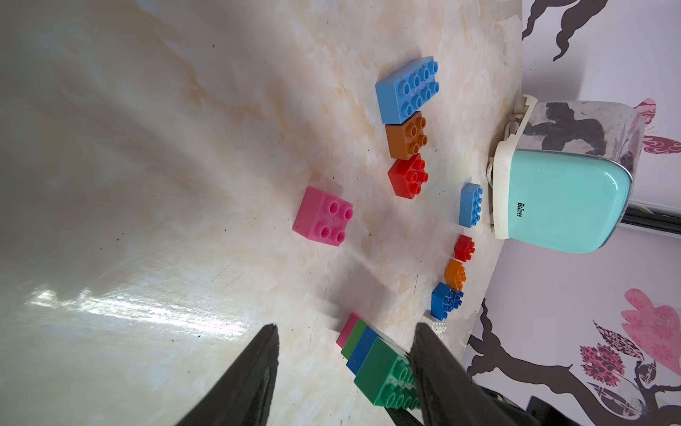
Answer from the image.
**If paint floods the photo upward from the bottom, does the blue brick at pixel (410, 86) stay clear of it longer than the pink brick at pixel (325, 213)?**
yes

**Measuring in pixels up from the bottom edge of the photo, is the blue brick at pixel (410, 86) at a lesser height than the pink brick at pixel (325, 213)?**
no

